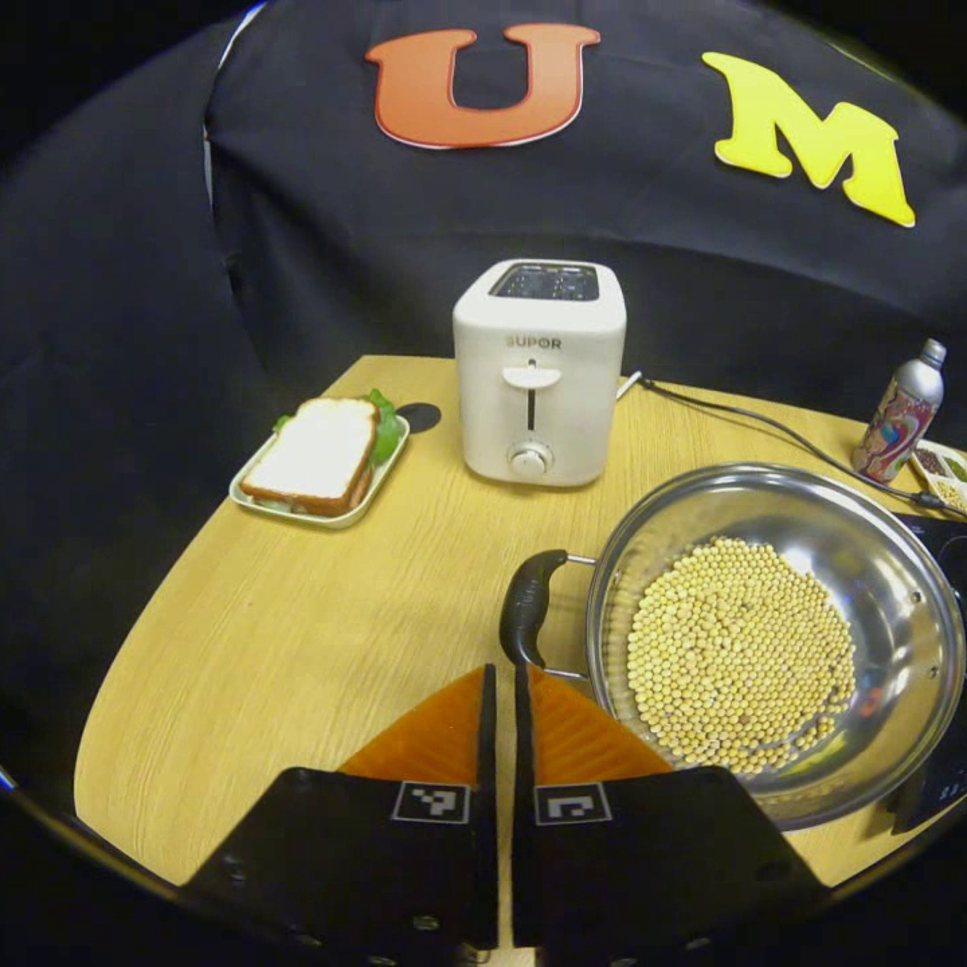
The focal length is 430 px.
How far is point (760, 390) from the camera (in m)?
0.544
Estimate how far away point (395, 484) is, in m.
0.326
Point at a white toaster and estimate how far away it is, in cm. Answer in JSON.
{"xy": [541, 317], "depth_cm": 23.3}
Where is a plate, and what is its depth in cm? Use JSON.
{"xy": [237, 494], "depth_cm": 28.6}
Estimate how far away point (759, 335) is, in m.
0.481
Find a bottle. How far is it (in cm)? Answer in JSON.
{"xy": [881, 447], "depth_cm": 31.7}
